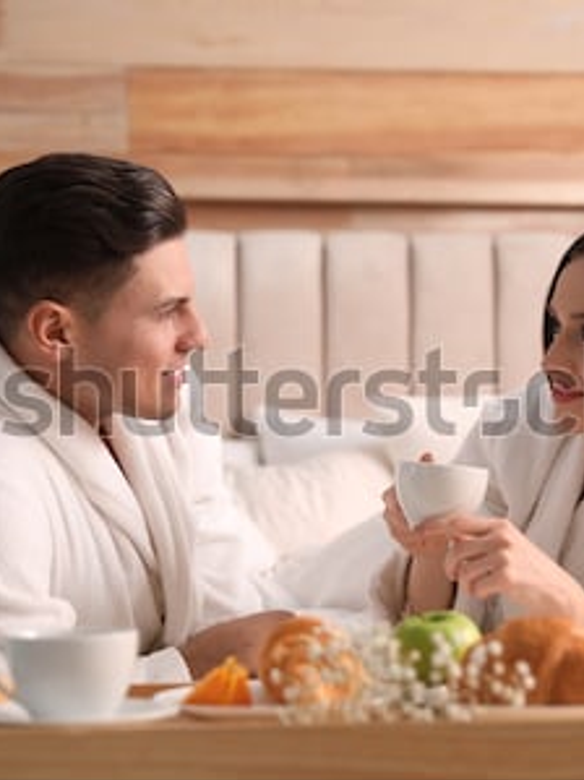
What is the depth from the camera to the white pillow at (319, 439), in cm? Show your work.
Edge pixels: (256, 430), (384, 448)
True size across the line of sight ≈ 26.1 cm
Apparent size = √((384 - 256)² + (448 - 430)²) = 129 px
Focal length ≈ 1610 px
Depth = focal length · true size / apparent size = 1610 · 26.1 / 129 = 325.7 cm
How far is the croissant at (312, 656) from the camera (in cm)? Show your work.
Edge pixels: (258, 669), (365, 669)
True size across the line of sight ≈ 7.2 cm
Apparent size = 365 - 258 = 107 px
Depth = focal length · true size / apparent size = 1610 · 7.2 / 107 = 108.3 cm
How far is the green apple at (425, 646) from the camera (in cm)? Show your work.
Edge pixels: (412, 667), (473, 621)
True size across the line of sight ≈ 5.3 cm
Apparent size = √((473 - 412)² + (667 - 621)²) = 76 px
Depth = focal length · true size / apparent size = 1610 · 5.3 / 76 = 112.3 cm
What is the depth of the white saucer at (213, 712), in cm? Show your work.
Edge pixels: (153, 695), (284, 711)
True size across the line of sight ≈ 8.8 cm
Apparent size = √((284 - 153)² + (711 - 695)²) = 132 px
Depth = focal length · true size / apparent size = 1610 · 8.8 / 132 = 107.3 cm
